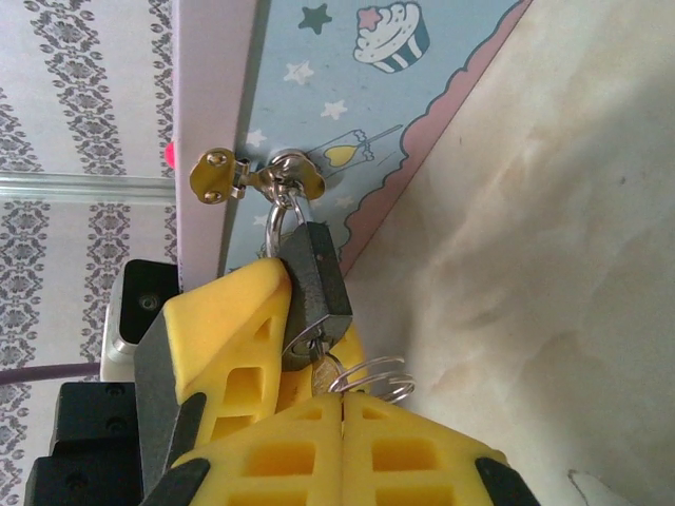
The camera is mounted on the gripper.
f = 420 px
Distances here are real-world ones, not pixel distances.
d(the point at 355,186, the point at 444,356): 6.1 cm
the point at 229,449 distance from viewpoint: 6.7 cm
estimated depth of the point at 444,356: 12.4 cm
the point at 192,255 camera depth: 15.6 cm
depth of the point at 623,464: 7.3 cm
